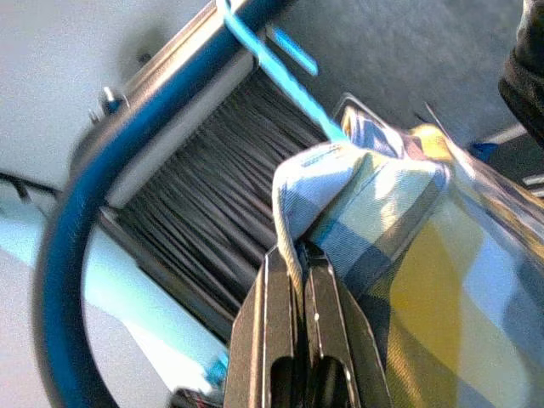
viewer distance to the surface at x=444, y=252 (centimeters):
11.1
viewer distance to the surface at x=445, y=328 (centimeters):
10.1
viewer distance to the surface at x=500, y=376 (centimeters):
9.8
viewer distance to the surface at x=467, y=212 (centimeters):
12.4
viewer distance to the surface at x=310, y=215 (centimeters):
11.0
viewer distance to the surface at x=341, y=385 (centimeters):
6.6
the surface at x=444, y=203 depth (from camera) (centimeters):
11.9
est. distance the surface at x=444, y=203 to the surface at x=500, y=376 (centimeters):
5.3
